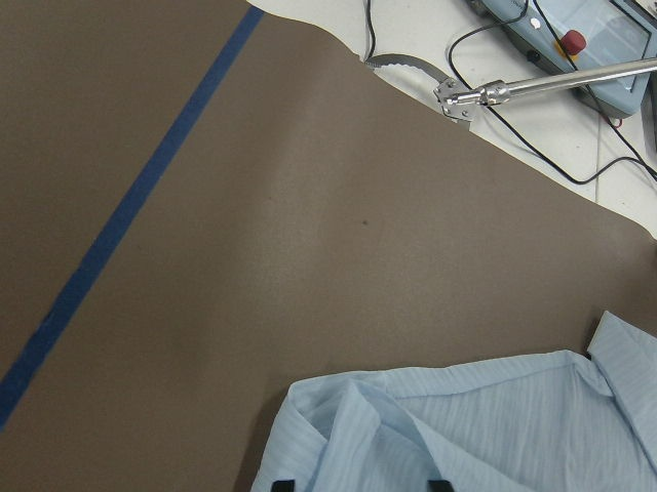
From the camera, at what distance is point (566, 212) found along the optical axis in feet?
1.197

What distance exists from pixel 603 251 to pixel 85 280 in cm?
35.3

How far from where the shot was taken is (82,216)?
9.09 inches

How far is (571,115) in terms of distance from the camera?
23.49 inches

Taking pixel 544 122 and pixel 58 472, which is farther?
pixel 544 122

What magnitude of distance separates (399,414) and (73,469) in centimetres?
14.6

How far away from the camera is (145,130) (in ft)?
0.853

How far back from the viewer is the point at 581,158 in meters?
0.574

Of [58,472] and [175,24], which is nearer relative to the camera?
[58,472]

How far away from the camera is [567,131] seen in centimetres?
58.2

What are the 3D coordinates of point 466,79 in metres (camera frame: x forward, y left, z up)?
(0.548, -0.158, 0.195)

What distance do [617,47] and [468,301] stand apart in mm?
544

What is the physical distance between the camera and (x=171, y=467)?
0.206 m

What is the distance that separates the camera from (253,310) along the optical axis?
24.6 cm

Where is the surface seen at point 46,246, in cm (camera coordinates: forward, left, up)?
(22.0, 13.0, 0.1)

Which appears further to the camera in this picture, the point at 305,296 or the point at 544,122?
the point at 544,122

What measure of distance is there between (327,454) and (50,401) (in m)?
0.120

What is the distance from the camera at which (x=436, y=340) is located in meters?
0.280

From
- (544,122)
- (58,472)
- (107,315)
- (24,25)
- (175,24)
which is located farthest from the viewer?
(544,122)

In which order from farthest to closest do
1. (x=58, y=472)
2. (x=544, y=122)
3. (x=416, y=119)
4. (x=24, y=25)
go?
(x=544, y=122)
(x=416, y=119)
(x=24, y=25)
(x=58, y=472)

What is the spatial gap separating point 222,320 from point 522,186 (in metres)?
0.245

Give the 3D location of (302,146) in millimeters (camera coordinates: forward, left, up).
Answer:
(296, 17, 64)

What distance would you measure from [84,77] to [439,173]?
22.5 centimetres
